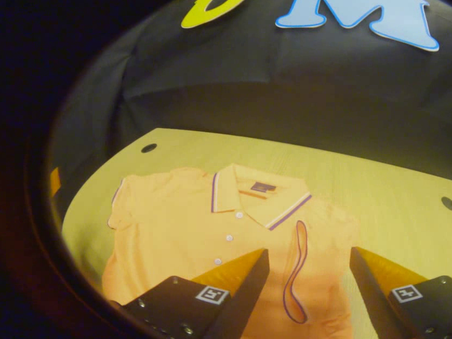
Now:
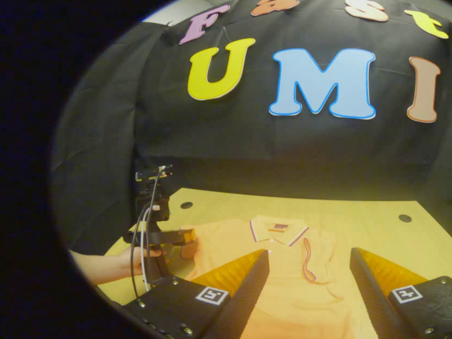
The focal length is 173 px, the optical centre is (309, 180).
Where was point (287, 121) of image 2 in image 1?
[301, 34]
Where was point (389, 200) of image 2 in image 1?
[427, 174]
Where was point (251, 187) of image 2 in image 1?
[237, 125]
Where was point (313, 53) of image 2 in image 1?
out of view
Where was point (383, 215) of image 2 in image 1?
[420, 193]
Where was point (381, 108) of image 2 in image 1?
[441, 46]
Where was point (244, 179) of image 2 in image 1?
[228, 114]
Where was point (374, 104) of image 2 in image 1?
[436, 38]
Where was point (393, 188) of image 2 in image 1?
[437, 158]
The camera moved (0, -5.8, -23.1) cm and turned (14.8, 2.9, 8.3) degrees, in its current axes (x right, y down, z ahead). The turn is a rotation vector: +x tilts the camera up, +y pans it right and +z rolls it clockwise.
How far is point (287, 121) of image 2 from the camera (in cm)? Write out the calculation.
Match in image 1: (301, 34)
Lens distortion: too large to triangulate
Estimated depth: about 54.3 cm
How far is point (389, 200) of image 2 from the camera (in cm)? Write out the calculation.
Match in image 1: (427, 174)
Lens distortion: too large to triangulate
Estimated depth: about 70.6 cm
